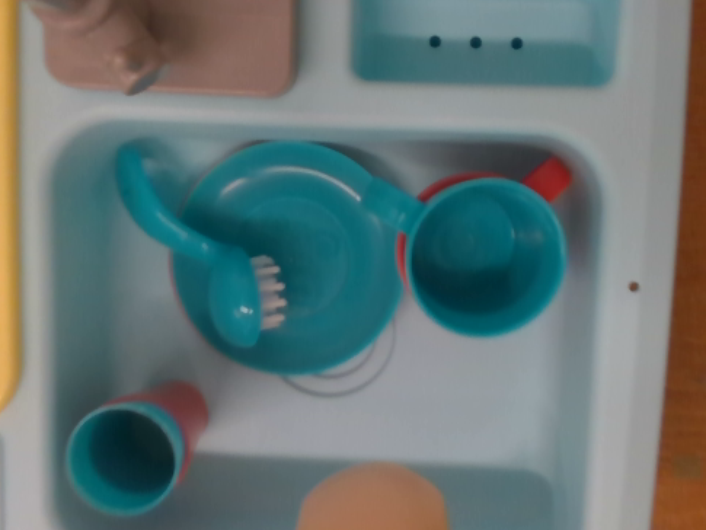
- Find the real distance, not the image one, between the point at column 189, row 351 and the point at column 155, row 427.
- 35 mm
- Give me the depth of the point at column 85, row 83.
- 303 mm
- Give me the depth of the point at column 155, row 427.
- 384 mm
